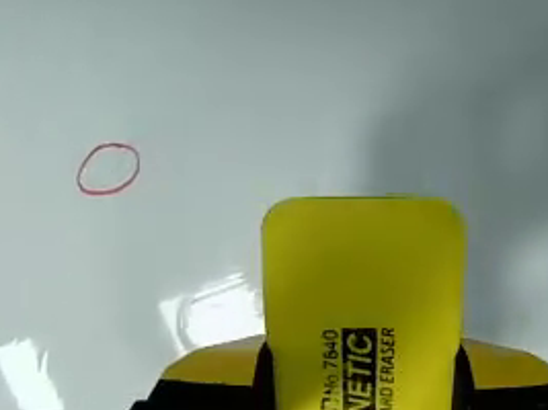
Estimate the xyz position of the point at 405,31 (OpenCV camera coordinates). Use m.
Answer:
(0.051, -0.070, 0.158)

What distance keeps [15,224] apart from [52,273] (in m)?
0.04

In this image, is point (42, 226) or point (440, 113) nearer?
point (440, 113)

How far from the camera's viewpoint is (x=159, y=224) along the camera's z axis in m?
0.19

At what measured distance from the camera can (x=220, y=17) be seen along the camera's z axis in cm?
17.7

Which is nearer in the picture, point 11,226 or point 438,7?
point 438,7

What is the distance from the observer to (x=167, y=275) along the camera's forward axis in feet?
0.64

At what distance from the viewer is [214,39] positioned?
0.18 metres

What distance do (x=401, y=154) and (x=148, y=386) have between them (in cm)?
16.9

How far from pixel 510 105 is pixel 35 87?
235 millimetres

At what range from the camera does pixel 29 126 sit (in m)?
0.21

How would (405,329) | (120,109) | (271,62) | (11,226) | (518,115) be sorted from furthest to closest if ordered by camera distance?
(11,226), (120,109), (271,62), (518,115), (405,329)

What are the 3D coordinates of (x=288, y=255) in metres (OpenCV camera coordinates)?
(0.003, 0.011, 0.094)

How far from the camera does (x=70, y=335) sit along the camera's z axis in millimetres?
216

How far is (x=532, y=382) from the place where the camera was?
0.233 ft

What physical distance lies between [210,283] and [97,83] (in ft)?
0.36

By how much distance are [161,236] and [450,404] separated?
14.3cm

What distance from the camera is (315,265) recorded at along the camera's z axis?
93 mm

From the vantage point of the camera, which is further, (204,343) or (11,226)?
(11,226)

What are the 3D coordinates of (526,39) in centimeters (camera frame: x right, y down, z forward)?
(10.1, -6.7, 14.5)

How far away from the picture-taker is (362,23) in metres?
0.16

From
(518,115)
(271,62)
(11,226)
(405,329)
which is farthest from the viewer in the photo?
(11,226)

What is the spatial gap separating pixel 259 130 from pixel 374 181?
5.1 centimetres
